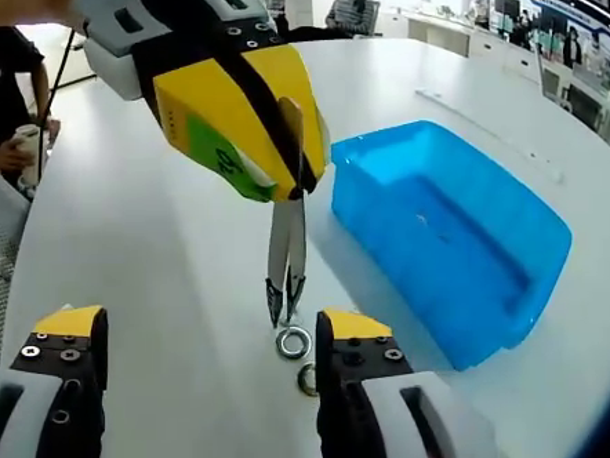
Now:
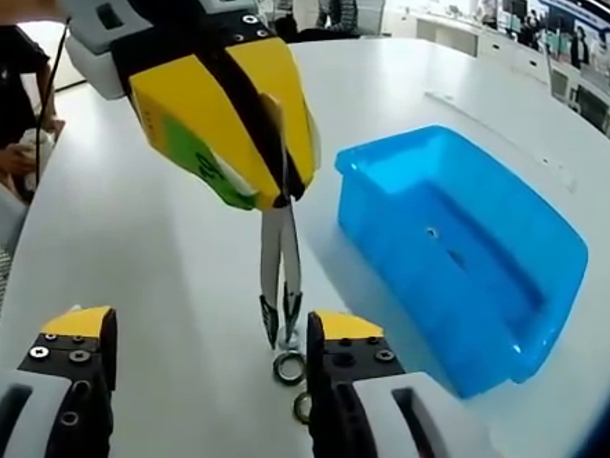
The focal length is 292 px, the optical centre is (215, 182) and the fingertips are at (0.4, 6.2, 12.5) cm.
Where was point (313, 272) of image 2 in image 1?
[312, 257]
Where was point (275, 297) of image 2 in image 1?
[281, 281]
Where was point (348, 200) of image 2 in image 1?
[341, 190]
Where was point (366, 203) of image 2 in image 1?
[359, 193]
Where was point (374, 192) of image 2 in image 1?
[367, 182]
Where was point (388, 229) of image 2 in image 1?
[381, 217]
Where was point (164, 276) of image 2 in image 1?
[169, 264]
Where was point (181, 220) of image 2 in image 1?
[184, 212]
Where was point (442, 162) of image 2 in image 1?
[430, 154]
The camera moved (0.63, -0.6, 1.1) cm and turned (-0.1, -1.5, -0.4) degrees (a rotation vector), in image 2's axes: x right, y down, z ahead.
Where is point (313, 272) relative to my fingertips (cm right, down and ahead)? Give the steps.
Same point in image 1: (312, 257)
Lens distortion: too large to triangulate
Estimated depth ≈ 16.4 cm
Right of the camera ≈ 6.0 cm
Down from the camera ≈ 5.4 cm
Offset = (right, down, depth) - fingertips = (6.0, 5.4, 16.4) - (0.4, 6.2, 12.5) = (5.6, -0.8, 3.9) cm
Would the fingertips close on that exact spot? no
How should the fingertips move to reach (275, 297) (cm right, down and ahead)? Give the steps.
Same point in image 1: (281, 281)
Lens distortion: too large to triangulate
Estimated depth ≈ 10.5 cm
Right of the camera ≈ 2.3 cm
Down from the camera ≈ 4.4 cm
Offset = (right, down, depth) - fingertips = (2.3, 4.4, 10.5) - (0.4, 6.2, 12.5) = (1.9, -1.8, -2.0) cm
Would the fingertips close on that exact spot? maybe
